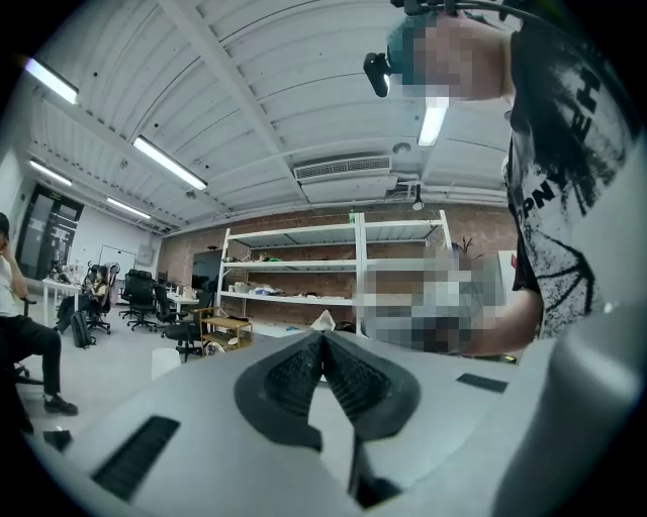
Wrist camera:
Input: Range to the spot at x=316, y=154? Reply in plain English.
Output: The distance between the lens and the spot at x=316, y=154 is 189 centimeters.
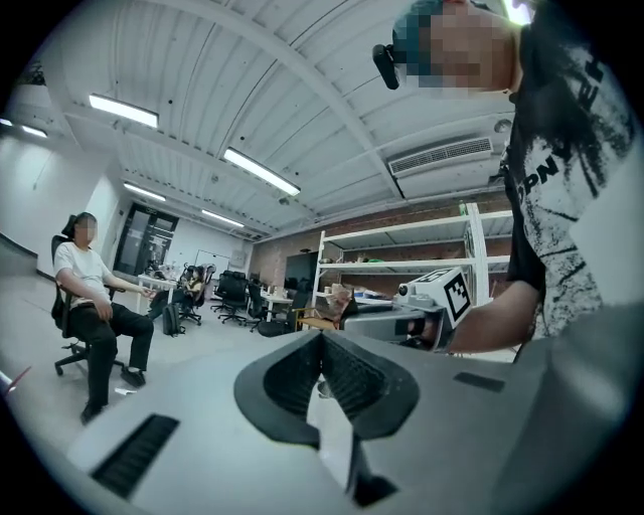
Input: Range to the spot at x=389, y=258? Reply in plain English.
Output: The distance between the lens and the spot at x=389, y=258 is 224 centimeters.
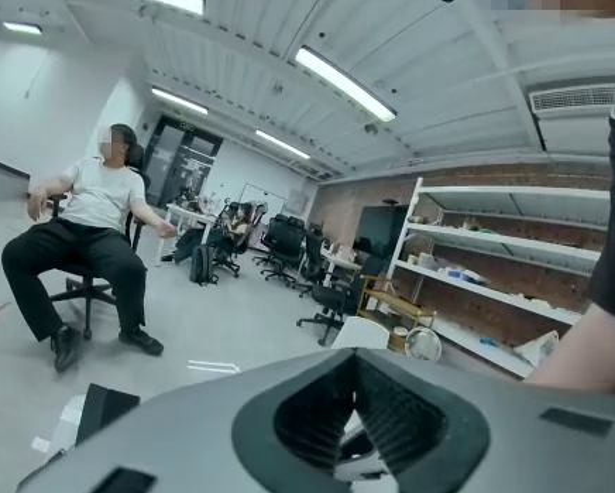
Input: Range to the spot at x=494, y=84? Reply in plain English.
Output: The distance between the lens and the spot at x=494, y=84 is 121 centimeters.
